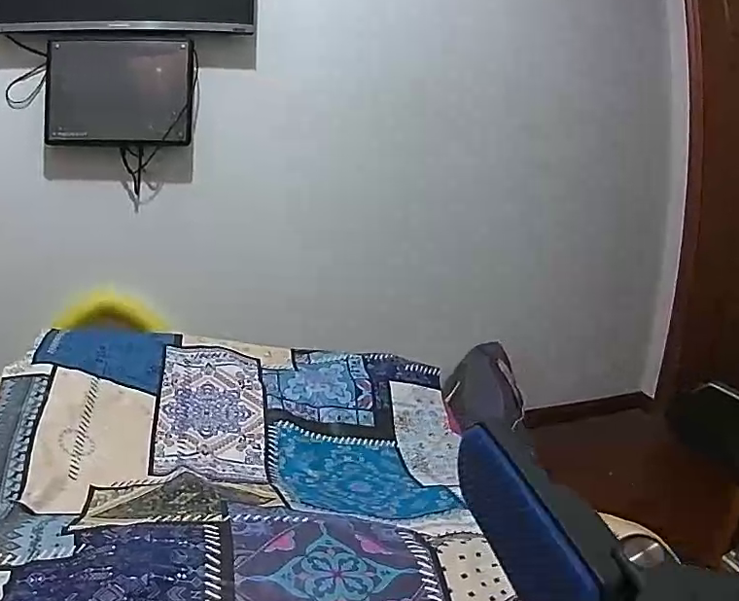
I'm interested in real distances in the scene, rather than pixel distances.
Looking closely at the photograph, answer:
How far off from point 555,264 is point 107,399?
1.656 metres

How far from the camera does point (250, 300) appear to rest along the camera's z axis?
1.718 metres

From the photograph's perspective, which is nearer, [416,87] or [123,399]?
[123,399]

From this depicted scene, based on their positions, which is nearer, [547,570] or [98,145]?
[547,570]

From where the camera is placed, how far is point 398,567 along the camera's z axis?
0.532 m

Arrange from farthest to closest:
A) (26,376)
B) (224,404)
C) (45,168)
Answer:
1. (45,168)
2. (224,404)
3. (26,376)

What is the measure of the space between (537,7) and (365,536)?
184.1 centimetres

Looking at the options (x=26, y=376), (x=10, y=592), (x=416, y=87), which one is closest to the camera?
(x=10, y=592)

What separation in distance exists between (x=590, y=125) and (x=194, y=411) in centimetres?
173.6

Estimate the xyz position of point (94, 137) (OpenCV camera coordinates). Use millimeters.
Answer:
(-697, -423, 1383)

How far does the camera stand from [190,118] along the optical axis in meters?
1.465

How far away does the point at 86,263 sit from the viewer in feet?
4.999

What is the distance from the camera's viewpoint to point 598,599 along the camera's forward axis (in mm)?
79

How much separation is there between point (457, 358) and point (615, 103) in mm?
1099

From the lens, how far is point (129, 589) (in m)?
0.429

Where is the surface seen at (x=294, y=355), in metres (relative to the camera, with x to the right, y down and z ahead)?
(-0.138, 0.101, 1.100)

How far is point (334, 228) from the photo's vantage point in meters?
1.750

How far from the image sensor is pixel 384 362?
1.110m

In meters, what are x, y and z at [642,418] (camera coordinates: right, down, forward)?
(1.177, 0.499, 2.317)

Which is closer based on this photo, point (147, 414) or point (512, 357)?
point (147, 414)

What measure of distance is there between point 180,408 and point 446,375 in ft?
4.161

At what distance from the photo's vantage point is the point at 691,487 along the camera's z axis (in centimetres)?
182.7

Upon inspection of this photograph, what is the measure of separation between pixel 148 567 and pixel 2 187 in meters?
1.348
